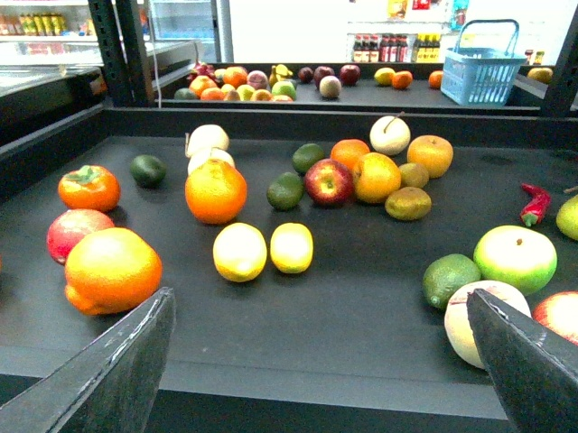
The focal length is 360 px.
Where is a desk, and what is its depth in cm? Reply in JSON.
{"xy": [361, 308], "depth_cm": 43.4}
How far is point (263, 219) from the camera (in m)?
0.611
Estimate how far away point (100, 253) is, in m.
0.380
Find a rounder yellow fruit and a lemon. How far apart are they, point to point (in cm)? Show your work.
Rounder yellow fruit: pixel (239, 252), depth ≈ 44.7 cm
Lemon: pixel (291, 248), depth ≈ 47.2 cm
Gap in the image plane ≈ 6.4 cm
Depth gap = 47.2 - 44.7 = 2.5 cm
Total distance = √(gap in the image plane² + depth gap²) = √(6.4² + 2.5²) = 6.9 cm
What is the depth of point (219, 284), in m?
0.466
